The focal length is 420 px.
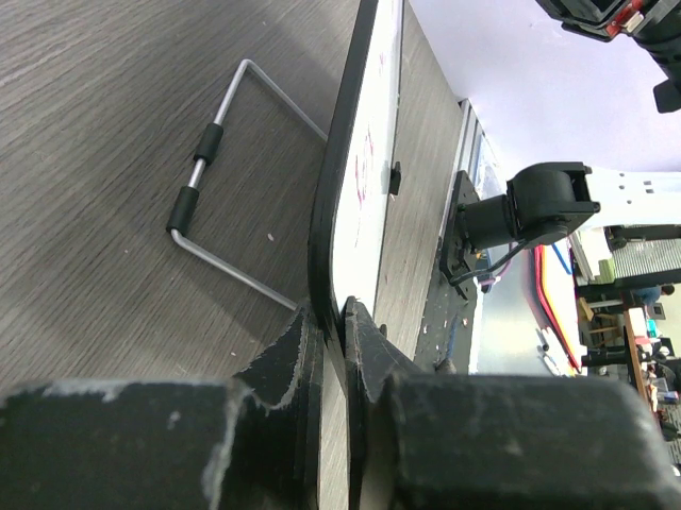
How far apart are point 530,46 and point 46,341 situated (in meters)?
0.717

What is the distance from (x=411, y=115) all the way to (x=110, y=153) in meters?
0.391

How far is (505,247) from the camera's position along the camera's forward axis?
680 mm

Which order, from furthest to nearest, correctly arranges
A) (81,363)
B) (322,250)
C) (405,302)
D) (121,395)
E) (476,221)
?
(476,221)
(405,302)
(81,363)
(322,250)
(121,395)

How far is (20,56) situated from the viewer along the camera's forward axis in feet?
0.582

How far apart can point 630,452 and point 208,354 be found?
0.210 m

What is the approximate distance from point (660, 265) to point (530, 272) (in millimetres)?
2386

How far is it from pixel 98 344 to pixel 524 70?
710 millimetres

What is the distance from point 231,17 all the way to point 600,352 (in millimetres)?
3193

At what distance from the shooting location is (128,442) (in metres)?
0.030

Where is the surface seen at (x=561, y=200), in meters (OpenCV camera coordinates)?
(0.235, -0.061, 0.444)

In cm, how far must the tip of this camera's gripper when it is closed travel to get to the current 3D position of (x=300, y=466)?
9.1

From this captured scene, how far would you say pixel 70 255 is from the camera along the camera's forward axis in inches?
6.90

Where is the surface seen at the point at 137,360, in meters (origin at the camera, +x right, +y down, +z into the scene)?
(-0.092, 0.047, 0.187)

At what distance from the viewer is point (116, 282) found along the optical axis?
0.188 m

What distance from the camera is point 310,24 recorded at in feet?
1.226

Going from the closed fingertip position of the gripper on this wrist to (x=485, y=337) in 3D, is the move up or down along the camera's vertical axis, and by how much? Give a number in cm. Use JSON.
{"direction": "down", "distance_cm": 8.5}

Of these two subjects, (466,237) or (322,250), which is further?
(466,237)

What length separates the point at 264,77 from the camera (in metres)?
0.301

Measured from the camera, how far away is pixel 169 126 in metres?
0.230

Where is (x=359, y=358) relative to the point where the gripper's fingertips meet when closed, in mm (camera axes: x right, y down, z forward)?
(7, 3, -60)

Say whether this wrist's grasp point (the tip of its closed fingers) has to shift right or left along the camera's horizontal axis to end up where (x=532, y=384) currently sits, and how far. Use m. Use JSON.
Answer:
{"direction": "right", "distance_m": 0.019}

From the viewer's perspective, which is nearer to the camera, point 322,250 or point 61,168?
point 322,250

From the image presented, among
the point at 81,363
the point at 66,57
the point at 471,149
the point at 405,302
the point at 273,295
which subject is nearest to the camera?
the point at 81,363

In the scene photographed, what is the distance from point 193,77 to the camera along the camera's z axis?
0.251 meters

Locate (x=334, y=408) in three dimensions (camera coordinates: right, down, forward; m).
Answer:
(-0.005, 0.101, 0.279)

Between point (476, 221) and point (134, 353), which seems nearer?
point (134, 353)
